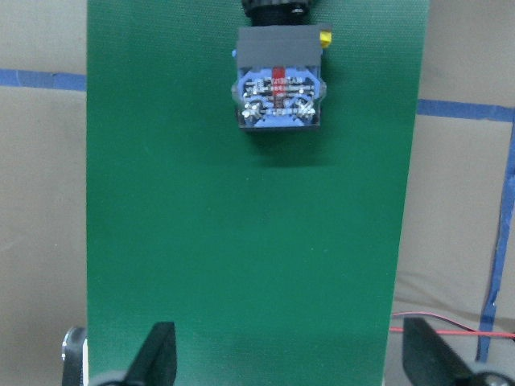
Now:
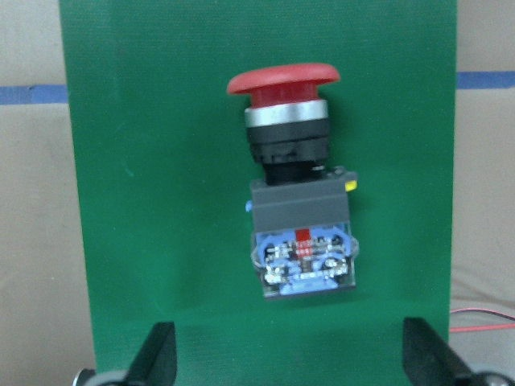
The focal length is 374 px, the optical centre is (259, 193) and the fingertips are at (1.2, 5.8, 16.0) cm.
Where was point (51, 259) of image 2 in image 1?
[56, 228]
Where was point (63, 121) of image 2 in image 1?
[81, 106]
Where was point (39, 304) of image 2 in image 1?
[41, 266]
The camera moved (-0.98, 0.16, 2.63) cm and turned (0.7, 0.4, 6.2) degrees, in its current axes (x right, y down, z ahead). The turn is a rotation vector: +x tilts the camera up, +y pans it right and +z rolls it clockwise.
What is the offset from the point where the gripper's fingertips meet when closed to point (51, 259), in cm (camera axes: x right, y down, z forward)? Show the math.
In image 1: (56, 228)
Lens distortion: small
With the camera's turn undone = (56, 228) rotated by (-0.7, -0.4, -6.2) degrees = (58, 255)
Shift in x = 58 - 51 = 7 px, too small to triangulate
Depth by eye ≈ 22.1 cm
Right of the camera = (x - centre x) × depth / focal length = (51 - 259) × 22.1 / 374 = -12.3 cm
Down from the camera = (y - centre y) × depth / focal length = (259 - 193) × 22.1 / 374 = 3.9 cm
Offset = (right, down, depth) - fingertips = (-12.3, 3.9, 22.1) - (1.2, 5.8, 16.0) = (-13.5, -1.9, 6.1) cm
Is that point where the fingertips would close? no
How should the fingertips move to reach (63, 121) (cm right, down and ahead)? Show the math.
In image 1: (81, 106)
Lens distortion: small
With the camera's turn undone = (81, 106) rotated by (-0.7, -0.4, -6.2) degrees = (70, 130)
Shift in y = 130 - 121 = 9 px, too small to triangulate
Depth by eye ≈ 21.1 cm
Right of the camera = (x - centre x) × depth / focal length = (63 - 259) × 21.1 / 374 = -11.1 cm
Down from the camera = (y - centre y) × depth / focal length = (121 - 193) × 21.1 / 374 = -4.1 cm
Offset = (right, down, depth) - fingertips = (-11.1, -4.1, 21.1) - (1.2, 5.8, 16.0) = (-12.3, -9.9, 5.1) cm
Is that point where the fingertips would close? no
